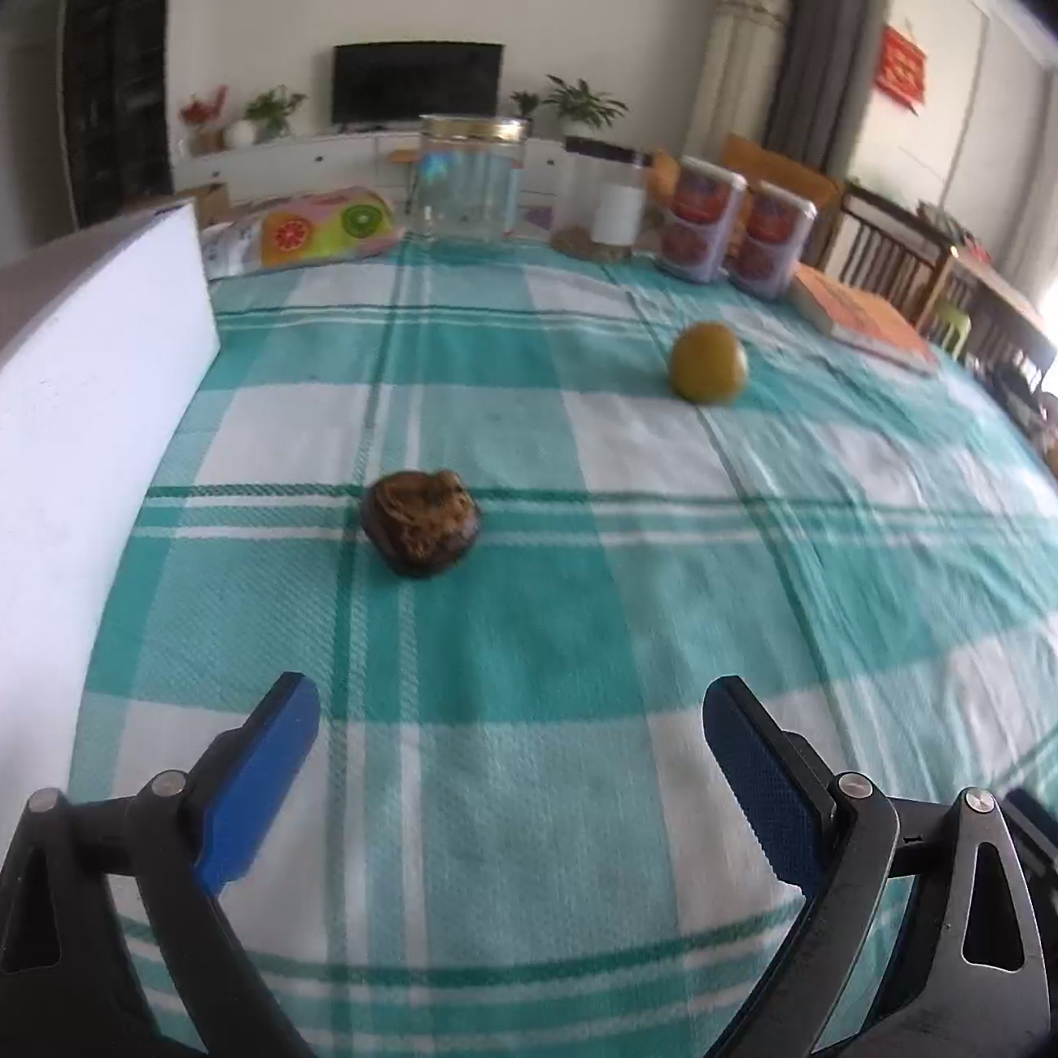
Prompt: which way does the dark brown wrinkled fruit seen at x=421, y=519 need to move to get to the yellow fruit seen at x=706, y=369? left or right?
a) left
b) right
Response: b

Prompt: The dark brown wrinkled fruit seen at x=421, y=519 is fixed in place; which horizontal direction should the book be shifted to reach it?
a) right
b) left
Response: b

Prompt: In comparison to the yellow fruit seen at x=706, y=369, how is the book placed relative to the camera: closer or farther?
a) closer
b) farther
Response: b

